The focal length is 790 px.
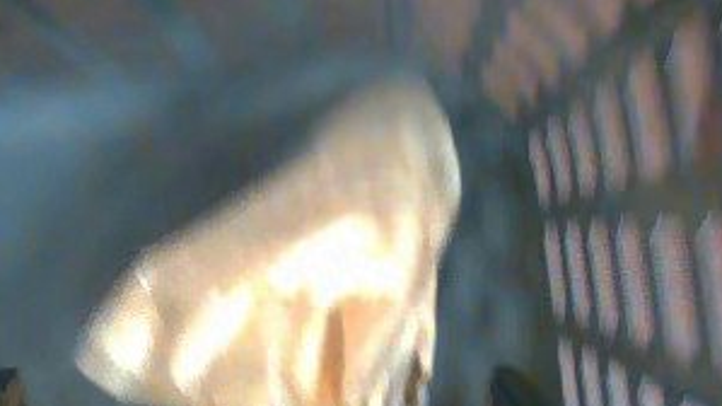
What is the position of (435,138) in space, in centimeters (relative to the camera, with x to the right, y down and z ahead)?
(2.5, -2.3, 27.9)

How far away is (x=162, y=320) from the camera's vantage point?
26.8 cm

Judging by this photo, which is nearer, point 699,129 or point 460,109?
point 699,129

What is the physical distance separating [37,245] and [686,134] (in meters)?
0.23

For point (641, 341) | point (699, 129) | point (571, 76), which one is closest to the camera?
point (699, 129)

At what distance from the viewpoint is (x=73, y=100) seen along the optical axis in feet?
0.96

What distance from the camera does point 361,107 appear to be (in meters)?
0.28

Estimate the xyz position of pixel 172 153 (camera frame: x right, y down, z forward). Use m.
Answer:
(-0.072, -0.019, 0.292)

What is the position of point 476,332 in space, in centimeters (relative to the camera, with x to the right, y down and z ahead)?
(3.8, 4.3, 27.9)

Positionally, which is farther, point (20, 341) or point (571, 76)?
point (20, 341)

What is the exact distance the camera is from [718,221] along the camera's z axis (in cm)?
14.4

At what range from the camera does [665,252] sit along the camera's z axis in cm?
17.0

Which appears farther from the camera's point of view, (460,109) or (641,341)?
(460,109)

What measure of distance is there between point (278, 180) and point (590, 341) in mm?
116

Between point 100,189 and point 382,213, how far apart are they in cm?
10.9

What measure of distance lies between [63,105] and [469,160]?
15.5 centimetres

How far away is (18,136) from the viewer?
294 mm

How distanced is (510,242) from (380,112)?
63mm

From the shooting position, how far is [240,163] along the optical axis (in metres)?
0.29

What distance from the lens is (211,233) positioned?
0.907 ft

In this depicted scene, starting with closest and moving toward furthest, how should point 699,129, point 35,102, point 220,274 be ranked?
point 699,129 → point 220,274 → point 35,102

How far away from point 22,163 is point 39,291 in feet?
0.17

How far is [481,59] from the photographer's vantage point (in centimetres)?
25.7
